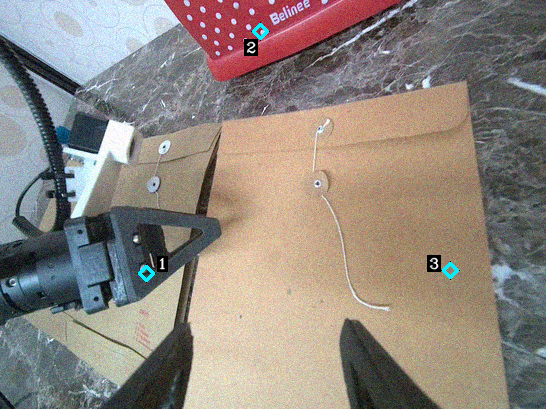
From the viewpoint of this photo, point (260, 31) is 26.2 centimeters away.
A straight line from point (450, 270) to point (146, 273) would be 22.2 centimeters long.
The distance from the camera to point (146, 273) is 17.0 centimeters.
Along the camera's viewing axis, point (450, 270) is 16.7 centimeters out.
